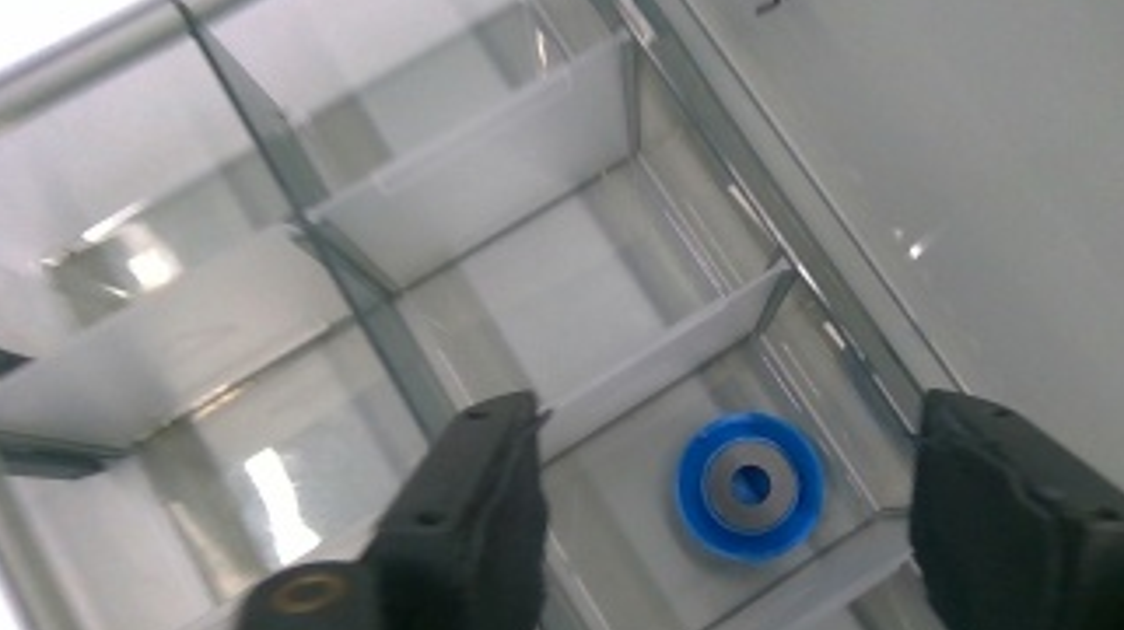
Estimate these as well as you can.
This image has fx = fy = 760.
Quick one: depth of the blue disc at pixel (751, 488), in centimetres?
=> 15.2 centimetres
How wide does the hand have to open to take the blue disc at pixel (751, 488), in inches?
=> 1.1 inches
